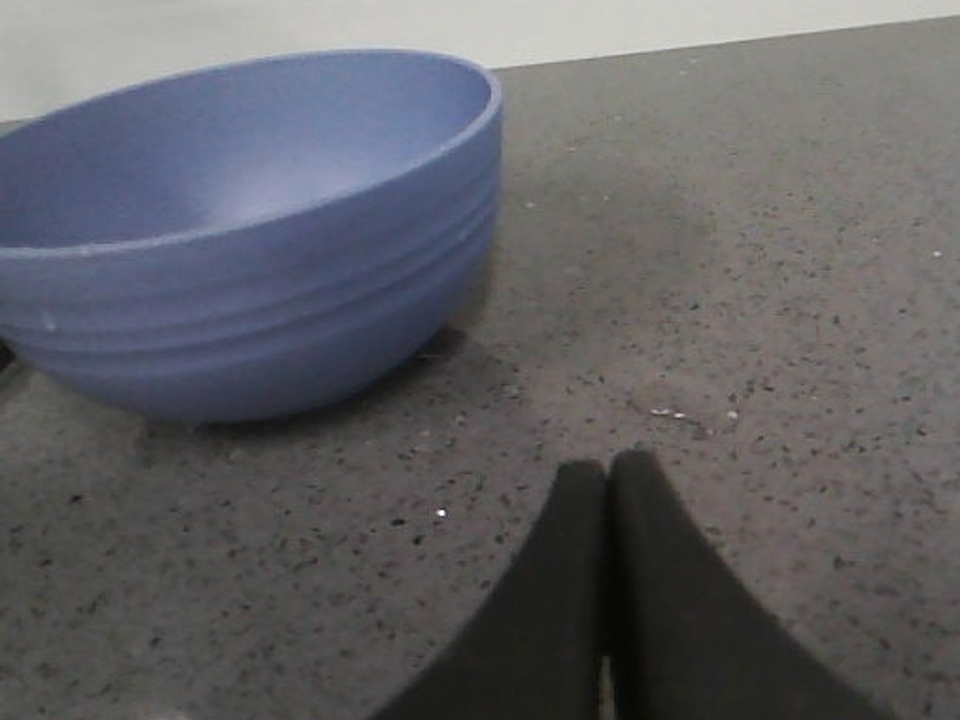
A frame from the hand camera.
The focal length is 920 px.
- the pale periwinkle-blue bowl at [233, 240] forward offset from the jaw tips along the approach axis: 8 cm
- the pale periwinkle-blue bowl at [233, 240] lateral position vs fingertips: 8 cm to the left
